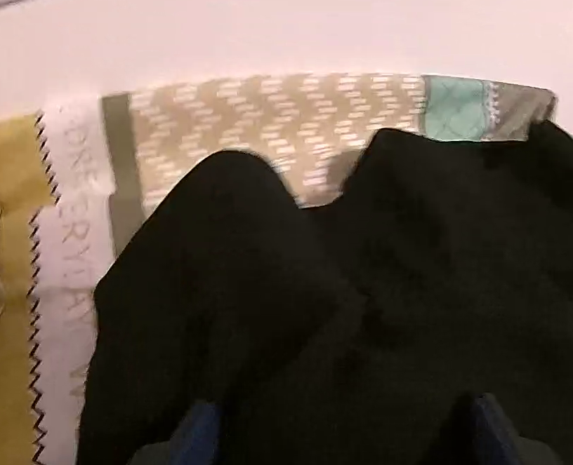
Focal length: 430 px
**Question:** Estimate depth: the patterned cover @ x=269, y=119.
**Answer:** around 36.8cm

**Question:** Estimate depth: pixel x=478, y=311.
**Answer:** around 15.2cm

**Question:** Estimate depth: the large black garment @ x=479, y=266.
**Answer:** around 17.6cm

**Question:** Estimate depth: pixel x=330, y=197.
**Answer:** around 28.2cm

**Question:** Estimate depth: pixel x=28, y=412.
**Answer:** around 14.9cm

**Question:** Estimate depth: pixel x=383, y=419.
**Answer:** around 11.0cm

